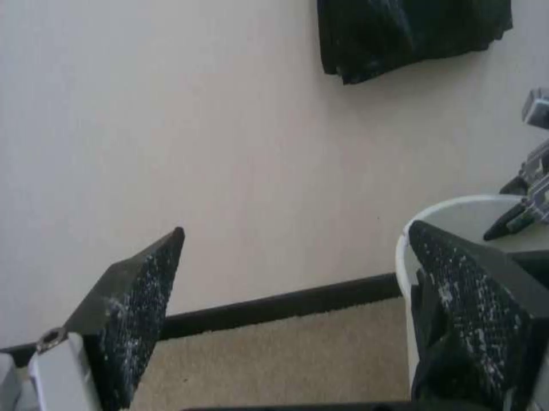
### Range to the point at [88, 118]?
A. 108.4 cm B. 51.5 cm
B. 51.5 cm

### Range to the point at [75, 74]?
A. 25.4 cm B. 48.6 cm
B. 48.6 cm

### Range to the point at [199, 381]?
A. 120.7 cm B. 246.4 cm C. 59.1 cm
C. 59.1 cm

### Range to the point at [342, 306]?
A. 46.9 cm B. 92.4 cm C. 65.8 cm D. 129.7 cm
C. 65.8 cm

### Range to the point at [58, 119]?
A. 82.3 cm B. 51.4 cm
B. 51.4 cm

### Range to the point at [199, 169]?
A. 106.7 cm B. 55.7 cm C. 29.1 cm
B. 55.7 cm

